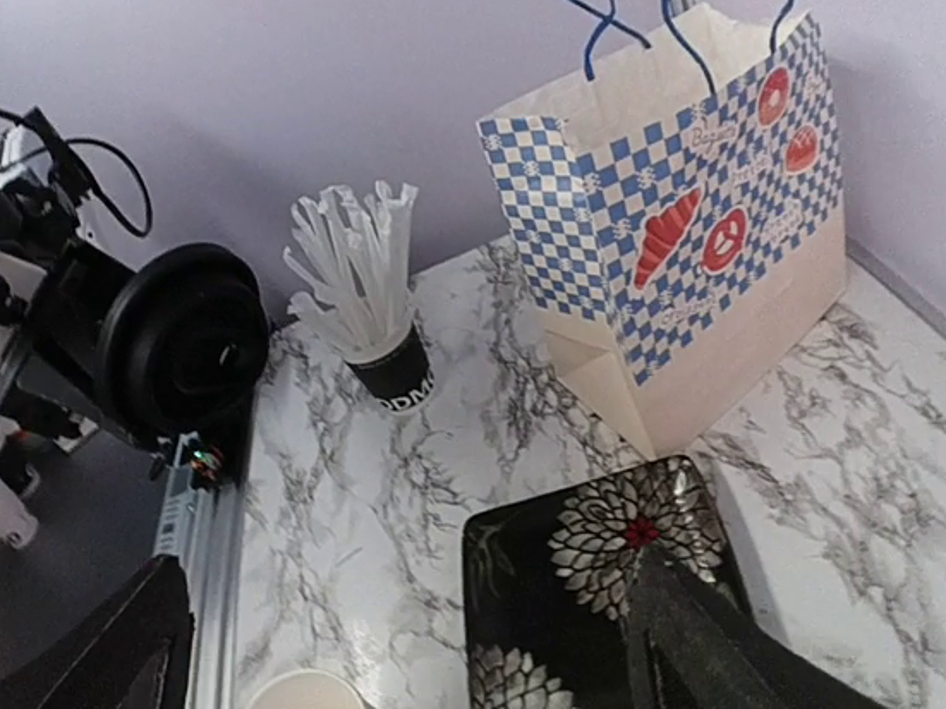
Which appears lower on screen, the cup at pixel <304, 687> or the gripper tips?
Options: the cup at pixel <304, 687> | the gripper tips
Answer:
the cup at pixel <304, 687>
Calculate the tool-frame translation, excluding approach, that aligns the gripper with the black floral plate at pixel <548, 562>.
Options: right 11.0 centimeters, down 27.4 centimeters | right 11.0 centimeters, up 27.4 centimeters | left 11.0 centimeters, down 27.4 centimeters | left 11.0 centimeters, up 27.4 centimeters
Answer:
right 11.0 centimeters, down 27.4 centimeters
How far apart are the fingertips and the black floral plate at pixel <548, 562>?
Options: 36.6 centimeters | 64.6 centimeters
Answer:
36.6 centimeters
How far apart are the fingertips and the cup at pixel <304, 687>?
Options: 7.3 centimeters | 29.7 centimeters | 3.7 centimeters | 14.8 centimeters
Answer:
29.7 centimeters
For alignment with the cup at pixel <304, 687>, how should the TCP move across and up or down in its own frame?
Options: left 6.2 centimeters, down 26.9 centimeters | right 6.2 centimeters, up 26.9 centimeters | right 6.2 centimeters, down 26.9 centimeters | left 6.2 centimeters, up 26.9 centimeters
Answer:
left 6.2 centimeters, down 26.9 centimeters
